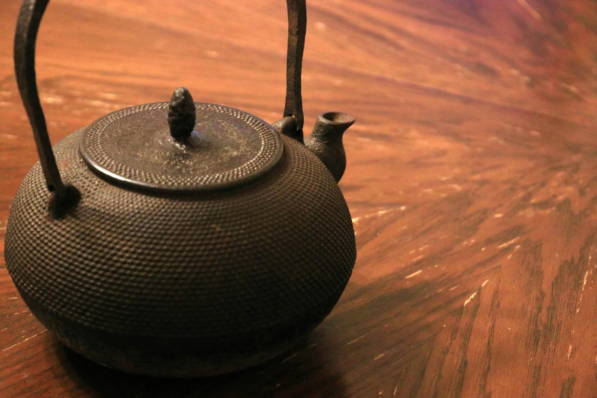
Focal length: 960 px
[INFO] true length of the round lid at pixel (176, 158): 9.6cm
[INFO] max dimension of the lid knob: 2.5cm
[INFO] the lid knob width: 1.3cm
[INFO] est. length of the dark metal rim of lid at pixel (188, 182): 9.2cm
[INFO] depth to the teapot spout: 52.7cm
[INFO] the dark metal rim of lid at pixel (188, 182) camera range: 43.3cm
